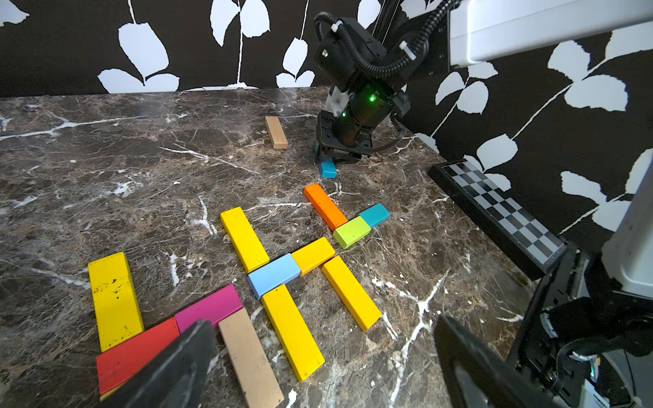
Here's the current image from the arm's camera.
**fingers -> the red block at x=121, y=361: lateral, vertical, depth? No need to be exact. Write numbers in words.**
Left: seventeen centimetres; down: twelve centimetres; forward: five centimetres.

